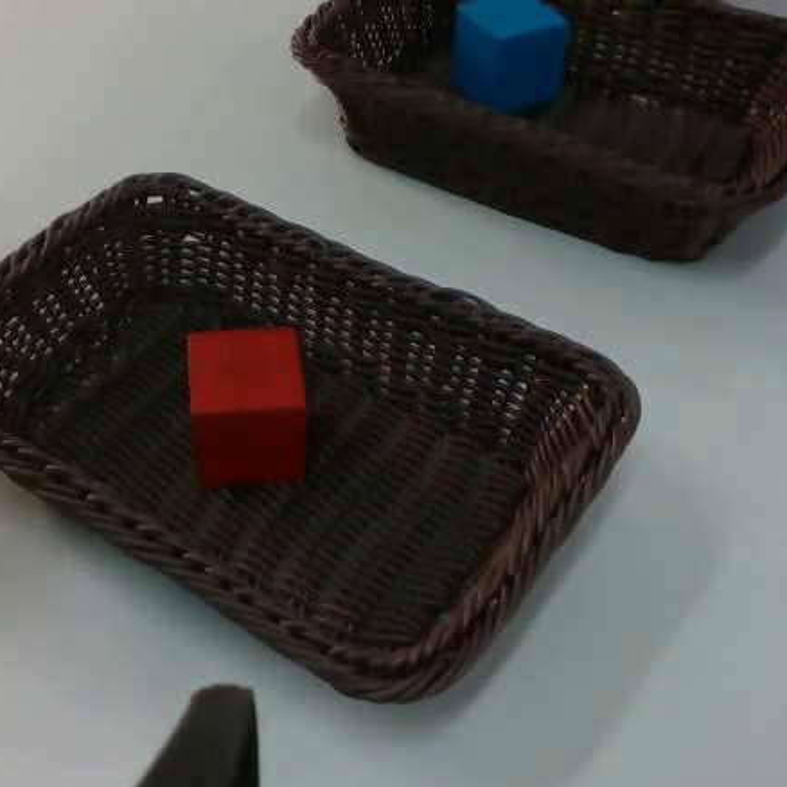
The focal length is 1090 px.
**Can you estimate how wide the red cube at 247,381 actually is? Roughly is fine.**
48 millimetres

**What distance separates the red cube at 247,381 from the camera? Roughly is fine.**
468 millimetres

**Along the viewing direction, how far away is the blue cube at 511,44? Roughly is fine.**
641 millimetres

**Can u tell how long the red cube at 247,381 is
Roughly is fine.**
68 millimetres

